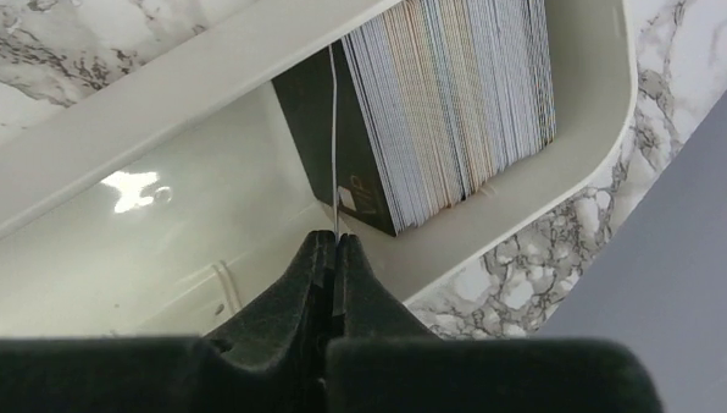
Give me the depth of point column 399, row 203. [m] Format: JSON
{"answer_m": 0.195}
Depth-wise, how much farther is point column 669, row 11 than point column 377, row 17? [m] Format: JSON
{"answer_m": 0.135}
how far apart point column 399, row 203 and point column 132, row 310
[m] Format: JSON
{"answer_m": 0.128}
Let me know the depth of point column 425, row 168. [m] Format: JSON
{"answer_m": 0.193}
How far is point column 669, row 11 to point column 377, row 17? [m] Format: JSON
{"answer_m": 0.222}
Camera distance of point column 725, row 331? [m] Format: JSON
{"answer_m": 0.325}
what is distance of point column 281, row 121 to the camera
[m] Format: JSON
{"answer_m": 0.220}
